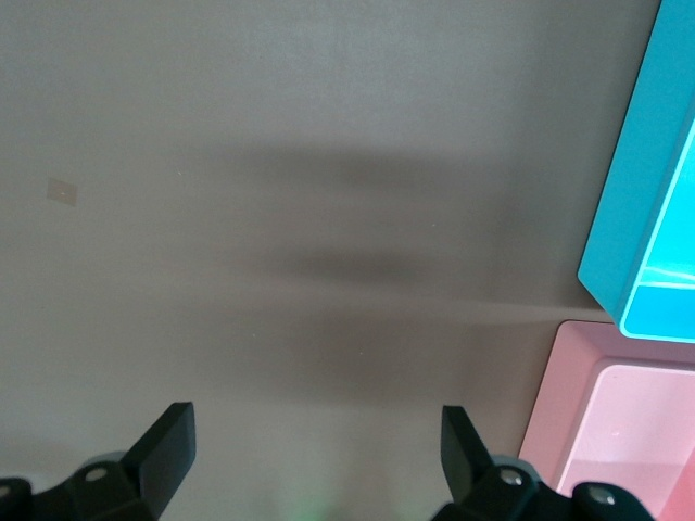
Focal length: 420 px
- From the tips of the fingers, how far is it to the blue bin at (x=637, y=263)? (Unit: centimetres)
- 31.9 centimetres
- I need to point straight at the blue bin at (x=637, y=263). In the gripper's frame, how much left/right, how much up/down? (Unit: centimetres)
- right 25.4 centimetres, up 3.7 centimetres
